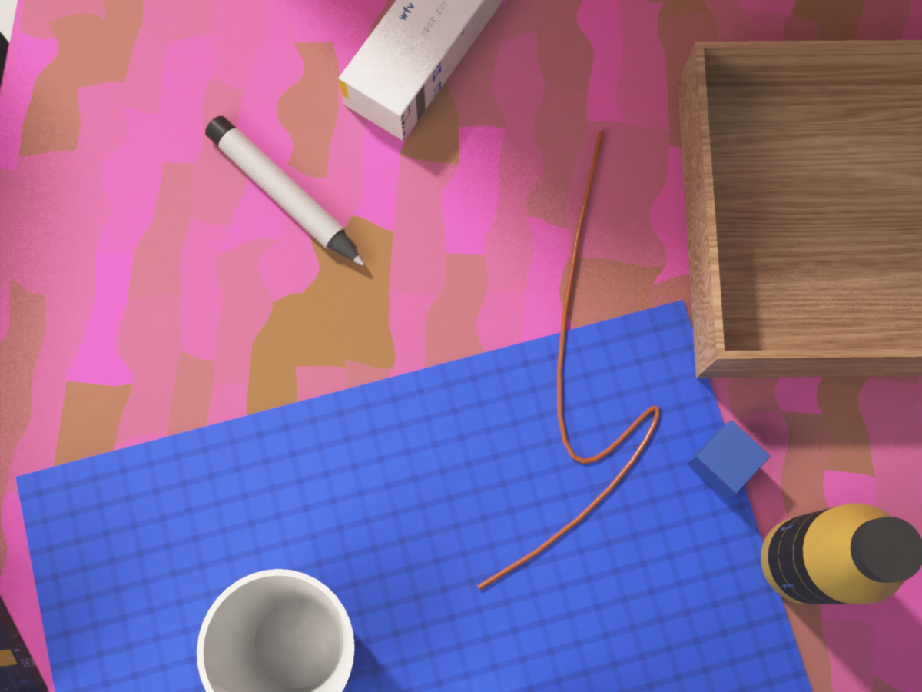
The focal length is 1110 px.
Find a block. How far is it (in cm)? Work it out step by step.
Pixel: (728, 459)
Edges: (707, 482), (750, 436)
Size in the image = √((750 − 707)² + (482 − 436)²) = 63 px
Actual size ≈ 3.7 cm
Distance from the camera = focal length × actual size / size in the image = 1110 × 3.7 / 63 = 65.2 cm
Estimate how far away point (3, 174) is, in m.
0.70
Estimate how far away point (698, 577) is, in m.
0.64
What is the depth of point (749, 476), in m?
0.63
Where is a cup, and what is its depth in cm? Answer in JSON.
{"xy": [276, 637], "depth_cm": 62.9}
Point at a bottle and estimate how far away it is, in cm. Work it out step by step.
Pixel: (840, 556)
Edges: (841, 505), (841, 603)
Size in the image = 603 − 505 = 98 px
Actual size ≈ 4.8 cm
Distance from the camera = focal length × actual size / size in the image = 1110 × 4.8 / 98 = 54.4 cm
